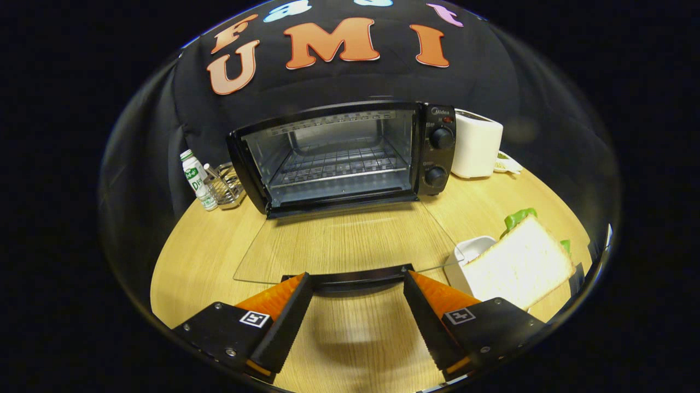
- closer to viewer the white dish at (465, 256) vs pixel (466, 93): the white dish at (465, 256)
- range to pixel (296, 240): 262 millimeters
- estimated depth of pixel (240, 250): 248 millimeters
- further back: pixel (411, 191) or pixel (237, 308): pixel (411, 191)
- pixel (333, 152)-pixel (419, 83) closer to camera: pixel (333, 152)
- dist the white dish at (465, 256) to pixel (333, 152): 373 millimeters
